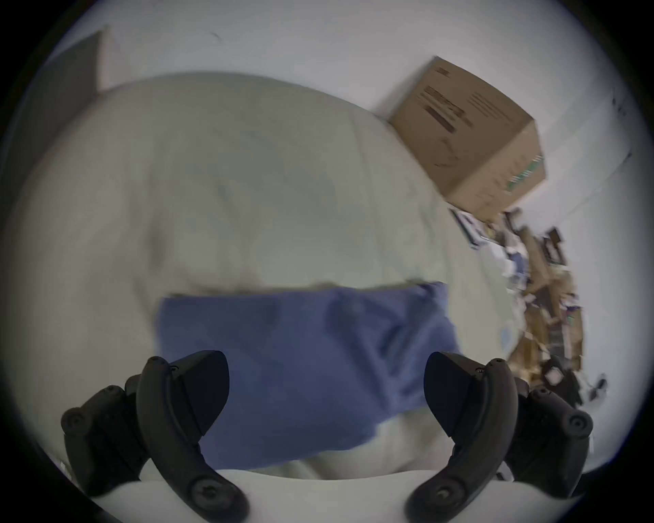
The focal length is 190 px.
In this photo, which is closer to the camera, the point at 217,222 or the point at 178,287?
the point at 178,287

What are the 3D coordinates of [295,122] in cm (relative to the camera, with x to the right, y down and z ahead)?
(-8.5, -37.7, 43.1)

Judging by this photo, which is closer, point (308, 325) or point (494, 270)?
point (308, 325)

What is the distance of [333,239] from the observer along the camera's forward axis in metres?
0.295

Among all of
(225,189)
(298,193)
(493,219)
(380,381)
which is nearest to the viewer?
(380,381)

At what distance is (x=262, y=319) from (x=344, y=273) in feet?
0.435

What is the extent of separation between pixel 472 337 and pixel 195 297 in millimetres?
527

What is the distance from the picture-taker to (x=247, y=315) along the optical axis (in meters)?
0.187

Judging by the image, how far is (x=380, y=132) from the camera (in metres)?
0.685

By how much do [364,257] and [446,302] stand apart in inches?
7.94

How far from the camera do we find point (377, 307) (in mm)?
255

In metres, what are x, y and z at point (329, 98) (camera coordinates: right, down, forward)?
(0.008, -0.754, 0.681)

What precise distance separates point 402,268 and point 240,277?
0.266 meters

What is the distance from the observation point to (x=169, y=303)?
0.514ft

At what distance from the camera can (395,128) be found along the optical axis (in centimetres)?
82.4

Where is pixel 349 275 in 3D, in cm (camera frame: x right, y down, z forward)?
(3.2, 1.9, 27.8)

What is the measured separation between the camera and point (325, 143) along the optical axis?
43.1cm

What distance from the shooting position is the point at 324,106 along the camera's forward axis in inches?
23.32

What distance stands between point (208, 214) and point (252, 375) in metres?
0.208

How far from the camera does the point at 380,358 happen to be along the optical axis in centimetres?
22.1

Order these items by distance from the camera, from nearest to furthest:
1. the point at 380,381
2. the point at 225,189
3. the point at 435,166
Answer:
1. the point at 380,381
2. the point at 225,189
3. the point at 435,166

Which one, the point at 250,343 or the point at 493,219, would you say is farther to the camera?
the point at 493,219

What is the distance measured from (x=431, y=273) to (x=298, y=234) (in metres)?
0.282
